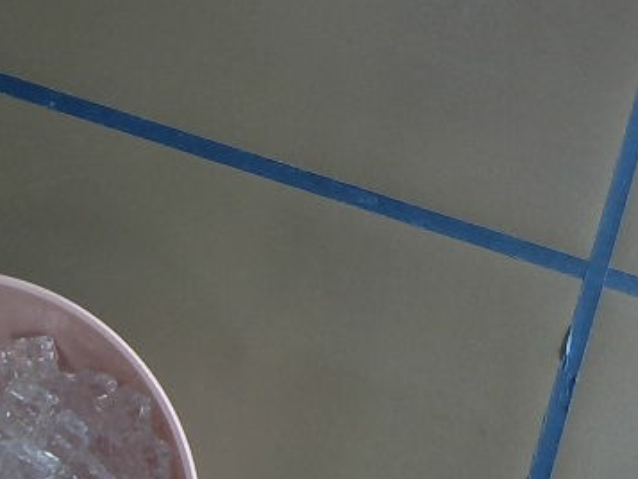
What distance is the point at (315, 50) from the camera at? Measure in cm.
43.5
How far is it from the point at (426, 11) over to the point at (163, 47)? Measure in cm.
13.9
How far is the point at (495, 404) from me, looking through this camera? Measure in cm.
39.8
